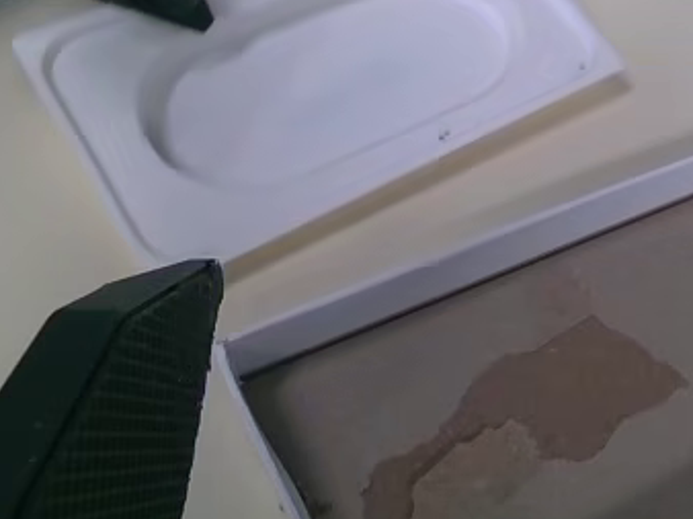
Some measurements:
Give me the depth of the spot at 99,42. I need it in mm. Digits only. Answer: 279
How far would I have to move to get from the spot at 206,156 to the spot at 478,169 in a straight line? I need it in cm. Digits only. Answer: 8.3
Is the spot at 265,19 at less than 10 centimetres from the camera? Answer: no
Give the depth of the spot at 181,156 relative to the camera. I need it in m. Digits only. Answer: 0.251
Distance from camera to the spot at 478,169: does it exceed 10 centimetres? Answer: yes
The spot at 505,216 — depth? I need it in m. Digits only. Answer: 0.236
